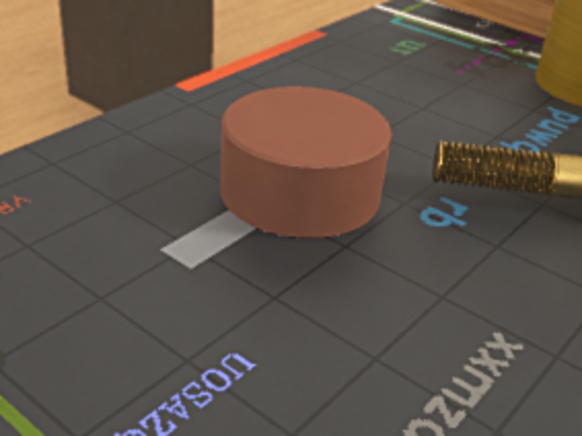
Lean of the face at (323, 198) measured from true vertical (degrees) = 0
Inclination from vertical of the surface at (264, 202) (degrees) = 0
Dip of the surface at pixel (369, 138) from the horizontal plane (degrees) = 1
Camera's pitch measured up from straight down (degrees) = 56
